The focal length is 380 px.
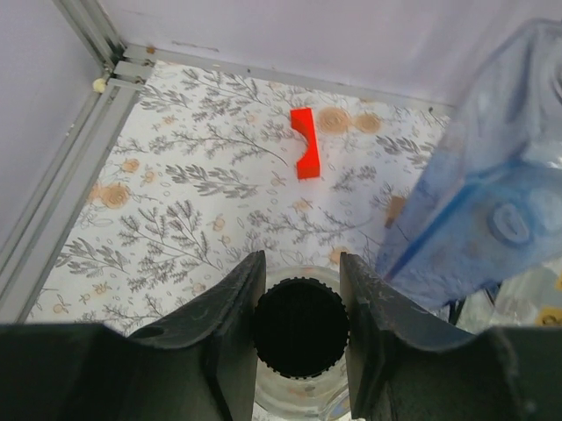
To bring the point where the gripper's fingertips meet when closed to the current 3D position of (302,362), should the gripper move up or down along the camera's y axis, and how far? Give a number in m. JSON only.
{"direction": "down", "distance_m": 0.022}

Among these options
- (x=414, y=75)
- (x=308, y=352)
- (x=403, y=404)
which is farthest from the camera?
(x=414, y=75)

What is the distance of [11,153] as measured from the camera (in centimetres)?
44.5

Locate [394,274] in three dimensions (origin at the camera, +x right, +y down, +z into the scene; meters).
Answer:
(0.078, 0.044, 0.253)

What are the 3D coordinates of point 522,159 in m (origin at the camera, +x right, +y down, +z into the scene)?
(0.075, -0.016, 0.111)

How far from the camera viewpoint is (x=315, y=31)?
414mm

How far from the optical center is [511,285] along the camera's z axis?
0.839 ft

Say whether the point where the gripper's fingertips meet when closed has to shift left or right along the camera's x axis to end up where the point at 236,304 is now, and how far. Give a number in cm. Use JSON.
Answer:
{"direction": "left", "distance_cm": 2.1}

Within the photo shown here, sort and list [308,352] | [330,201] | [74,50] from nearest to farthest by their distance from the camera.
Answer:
1. [308,352]
2. [330,201]
3. [74,50]

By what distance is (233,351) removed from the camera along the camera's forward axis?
0.260ft

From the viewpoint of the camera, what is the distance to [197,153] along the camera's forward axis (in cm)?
43.8

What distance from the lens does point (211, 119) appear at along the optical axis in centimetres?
45.4

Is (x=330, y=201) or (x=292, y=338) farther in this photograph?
(x=330, y=201)

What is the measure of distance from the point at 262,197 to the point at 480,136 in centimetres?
28.7

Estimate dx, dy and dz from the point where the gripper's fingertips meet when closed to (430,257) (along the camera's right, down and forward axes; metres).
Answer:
(0.072, 0.006, 0.054)

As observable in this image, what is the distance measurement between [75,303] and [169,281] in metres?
0.091

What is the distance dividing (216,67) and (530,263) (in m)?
0.427

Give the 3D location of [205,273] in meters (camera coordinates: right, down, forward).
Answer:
(-0.074, 0.063, 0.382)

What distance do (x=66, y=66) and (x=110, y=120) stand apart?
0.281 ft

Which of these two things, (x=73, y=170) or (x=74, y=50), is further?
(x=74, y=50)

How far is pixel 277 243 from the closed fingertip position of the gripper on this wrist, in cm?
24.0

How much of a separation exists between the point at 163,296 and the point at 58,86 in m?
0.302

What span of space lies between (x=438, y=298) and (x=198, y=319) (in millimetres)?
235

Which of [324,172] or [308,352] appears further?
[324,172]

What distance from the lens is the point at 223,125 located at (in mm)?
449

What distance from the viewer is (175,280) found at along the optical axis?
0.383 m

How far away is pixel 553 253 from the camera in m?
0.152
